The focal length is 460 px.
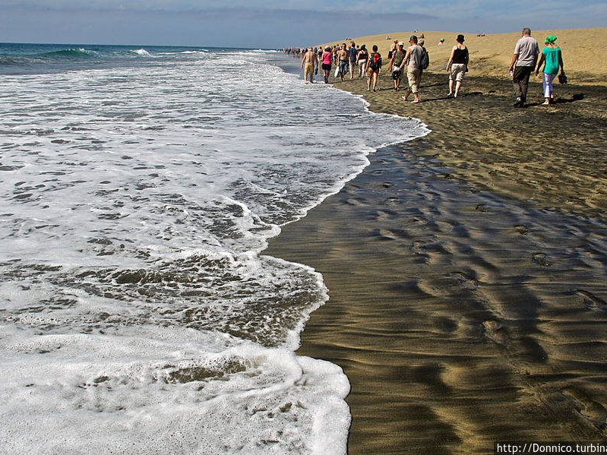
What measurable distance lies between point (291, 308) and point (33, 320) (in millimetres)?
1592

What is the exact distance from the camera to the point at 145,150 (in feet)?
24.8

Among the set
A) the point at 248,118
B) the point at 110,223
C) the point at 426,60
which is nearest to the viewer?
the point at 110,223

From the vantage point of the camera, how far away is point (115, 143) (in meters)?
8.00

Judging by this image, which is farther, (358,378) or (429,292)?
(429,292)

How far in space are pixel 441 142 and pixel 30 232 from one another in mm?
6785

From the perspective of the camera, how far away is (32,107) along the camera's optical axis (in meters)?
12.3

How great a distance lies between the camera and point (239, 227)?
4.38 metres

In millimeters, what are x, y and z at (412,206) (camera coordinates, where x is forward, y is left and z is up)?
(4938, -1169, 227)

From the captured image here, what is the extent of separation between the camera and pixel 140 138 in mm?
8563

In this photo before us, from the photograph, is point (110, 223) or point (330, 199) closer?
point (110, 223)

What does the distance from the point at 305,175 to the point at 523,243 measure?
3.17 metres

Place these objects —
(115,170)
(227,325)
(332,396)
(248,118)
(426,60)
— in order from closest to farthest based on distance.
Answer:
(332,396), (227,325), (115,170), (248,118), (426,60)

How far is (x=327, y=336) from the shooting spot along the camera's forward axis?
267 cm

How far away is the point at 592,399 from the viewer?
2115 mm

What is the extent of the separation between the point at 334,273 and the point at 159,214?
213cm

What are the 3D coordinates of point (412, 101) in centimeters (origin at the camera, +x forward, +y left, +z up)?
(1489, -352, 407)

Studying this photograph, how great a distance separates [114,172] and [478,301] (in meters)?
5.03

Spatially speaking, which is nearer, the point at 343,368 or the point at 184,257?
the point at 343,368

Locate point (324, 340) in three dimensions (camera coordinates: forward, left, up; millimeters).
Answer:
(2630, -121, -650)

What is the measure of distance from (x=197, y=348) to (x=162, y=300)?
24.8 inches

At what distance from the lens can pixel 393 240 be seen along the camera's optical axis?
4.03 m

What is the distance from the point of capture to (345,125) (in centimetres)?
1065
